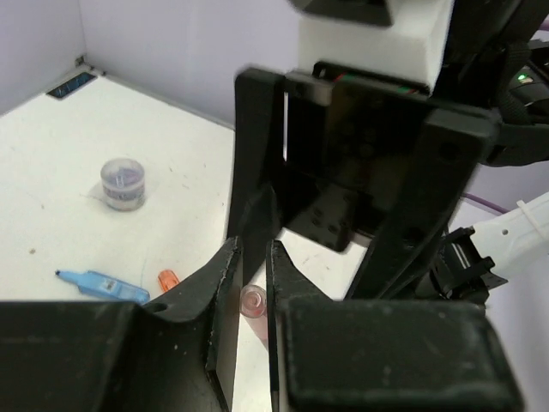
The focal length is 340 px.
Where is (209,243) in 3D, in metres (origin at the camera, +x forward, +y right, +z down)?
(0.500, -0.086, 0.050)

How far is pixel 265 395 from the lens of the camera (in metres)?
0.387

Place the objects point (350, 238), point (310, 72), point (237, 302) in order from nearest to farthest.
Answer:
point (237, 302) → point (310, 72) → point (350, 238)

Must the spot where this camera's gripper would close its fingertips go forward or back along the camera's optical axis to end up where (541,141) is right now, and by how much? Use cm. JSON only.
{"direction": "forward", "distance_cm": 5.7}

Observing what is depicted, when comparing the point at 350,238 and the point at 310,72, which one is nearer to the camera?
the point at 310,72

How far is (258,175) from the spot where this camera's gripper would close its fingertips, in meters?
0.032

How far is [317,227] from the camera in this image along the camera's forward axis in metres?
0.193

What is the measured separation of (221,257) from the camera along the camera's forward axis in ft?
0.391

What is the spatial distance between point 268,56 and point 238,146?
52.9 cm

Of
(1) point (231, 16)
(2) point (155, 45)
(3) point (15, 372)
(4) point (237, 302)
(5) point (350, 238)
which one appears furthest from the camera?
(2) point (155, 45)

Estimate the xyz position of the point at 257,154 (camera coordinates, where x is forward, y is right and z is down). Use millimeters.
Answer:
(152, -5, -25)

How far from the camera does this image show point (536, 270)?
2.116ft

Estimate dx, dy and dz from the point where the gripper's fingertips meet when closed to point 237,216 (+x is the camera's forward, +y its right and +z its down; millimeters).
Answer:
(12, -9, -13)

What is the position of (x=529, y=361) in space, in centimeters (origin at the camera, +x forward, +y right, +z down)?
(50.9, 39.9, 23.2)

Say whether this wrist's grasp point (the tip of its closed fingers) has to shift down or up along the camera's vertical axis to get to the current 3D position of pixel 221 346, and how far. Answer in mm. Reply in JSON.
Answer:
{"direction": "down", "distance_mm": 17}

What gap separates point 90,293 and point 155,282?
77 mm

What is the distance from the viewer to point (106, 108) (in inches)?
24.89

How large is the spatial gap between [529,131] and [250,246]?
0.590ft

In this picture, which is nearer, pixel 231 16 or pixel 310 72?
pixel 310 72

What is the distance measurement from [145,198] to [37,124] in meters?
0.240

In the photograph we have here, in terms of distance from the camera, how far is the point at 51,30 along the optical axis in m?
0.628

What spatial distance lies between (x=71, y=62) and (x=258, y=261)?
74.7cm

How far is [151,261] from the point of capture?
45.8 centimetres

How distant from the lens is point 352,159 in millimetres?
150

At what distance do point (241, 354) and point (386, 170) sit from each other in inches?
13.33

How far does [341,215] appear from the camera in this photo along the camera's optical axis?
17.6cm

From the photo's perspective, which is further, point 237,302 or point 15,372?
point 237,302
